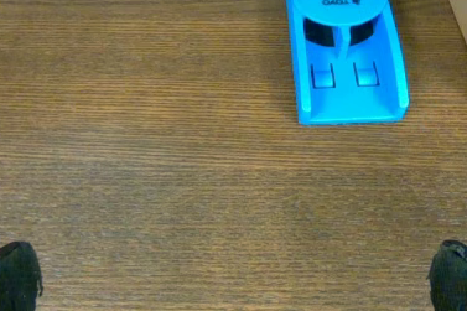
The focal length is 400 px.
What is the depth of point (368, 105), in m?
0.198
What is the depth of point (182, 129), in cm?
20.8
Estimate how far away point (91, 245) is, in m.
0.181
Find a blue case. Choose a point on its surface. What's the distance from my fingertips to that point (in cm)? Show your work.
Where the fingertips would meet: pixel (236, 261), depth ≈ 9.5 cm
Blue case: pixel (351, 78), depth ≈ 20.6 cm
Forward = object depth - fingertip depth = 20.6 - 9.5 = 11.1 cm
Right of the fingertips ≈ 5.8 cm
Down from the fingertips ≈ -5.4 cm
Straight-line distance = √(forward² + right² + down²) = √(11.1² + 5.8² + (-5.4)²) = 13.6 cm
